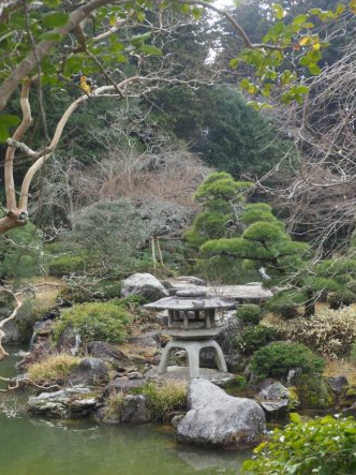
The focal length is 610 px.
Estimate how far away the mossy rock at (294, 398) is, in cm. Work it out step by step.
Opposite edges: (293, 386), (295, 410)
Physical span ≈ 26.4 cm
Span in the image = √((295 − 293)² + (410 − 386)²) = 24 px
Depth = focal length × physical span / span in the image = 610 × 26.4 / 24 = 671.0 cm
